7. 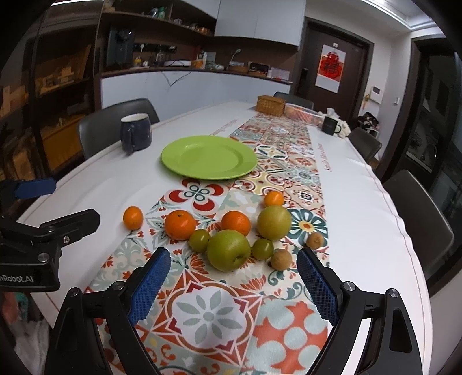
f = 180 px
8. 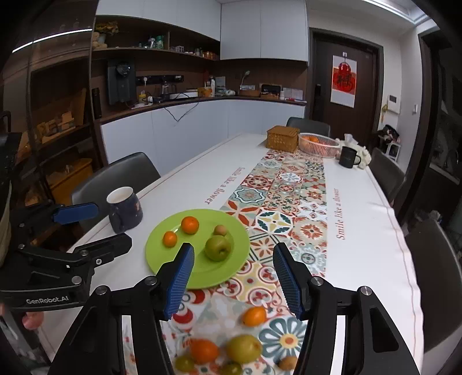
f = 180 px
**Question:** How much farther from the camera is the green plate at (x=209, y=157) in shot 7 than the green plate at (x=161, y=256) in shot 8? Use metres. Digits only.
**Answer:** 0.079

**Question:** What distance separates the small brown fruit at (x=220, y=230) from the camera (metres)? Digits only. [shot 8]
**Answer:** 0.371

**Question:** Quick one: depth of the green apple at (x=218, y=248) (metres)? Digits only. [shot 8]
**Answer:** 0.312

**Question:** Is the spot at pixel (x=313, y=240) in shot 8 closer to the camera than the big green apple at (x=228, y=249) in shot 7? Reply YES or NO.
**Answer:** NO

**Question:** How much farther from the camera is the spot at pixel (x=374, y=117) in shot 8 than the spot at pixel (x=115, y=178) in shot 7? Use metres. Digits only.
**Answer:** 1.203

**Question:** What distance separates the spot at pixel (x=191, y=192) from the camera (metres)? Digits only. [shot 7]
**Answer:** 0.309

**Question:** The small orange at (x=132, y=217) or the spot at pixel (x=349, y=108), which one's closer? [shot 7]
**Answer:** small orange at (x=132, y=217)

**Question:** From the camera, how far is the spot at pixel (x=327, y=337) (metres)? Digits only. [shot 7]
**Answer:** 0.139

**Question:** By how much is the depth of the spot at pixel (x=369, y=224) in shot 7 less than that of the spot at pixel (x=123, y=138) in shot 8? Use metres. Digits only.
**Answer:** 0.565

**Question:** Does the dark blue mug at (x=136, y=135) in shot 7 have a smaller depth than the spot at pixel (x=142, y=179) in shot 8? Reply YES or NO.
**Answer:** YES

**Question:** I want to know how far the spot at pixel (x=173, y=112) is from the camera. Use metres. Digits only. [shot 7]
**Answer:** 1.336

